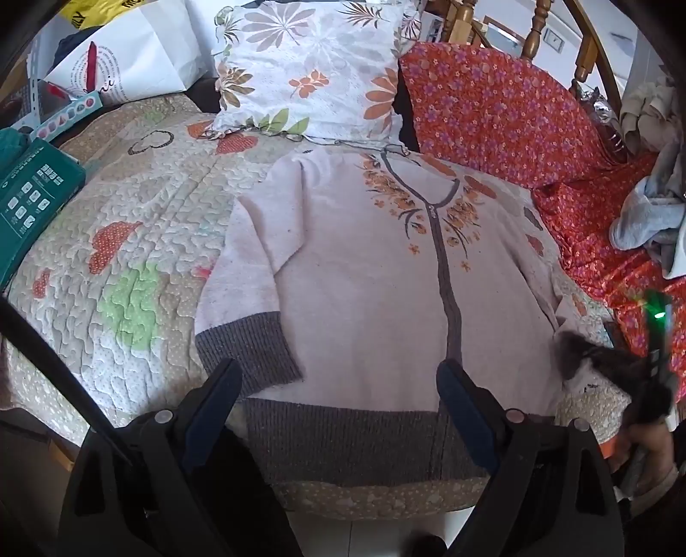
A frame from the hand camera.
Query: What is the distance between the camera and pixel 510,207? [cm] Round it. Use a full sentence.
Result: The depth of pixel 510,207 is 51 cm.
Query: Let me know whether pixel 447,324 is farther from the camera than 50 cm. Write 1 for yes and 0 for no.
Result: 0
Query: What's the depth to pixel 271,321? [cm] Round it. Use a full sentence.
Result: Pixel 271,321 sits 24 cm from the camera.
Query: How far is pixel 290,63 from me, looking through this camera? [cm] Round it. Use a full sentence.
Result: In this image, the depth of pixel 290,63 is roughly 40 cm.
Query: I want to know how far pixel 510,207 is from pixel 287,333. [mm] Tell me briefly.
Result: Straight-line distance, pixel 510,207 to pixel 287,333: 583 mm.
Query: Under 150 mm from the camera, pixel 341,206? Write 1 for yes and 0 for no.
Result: 0
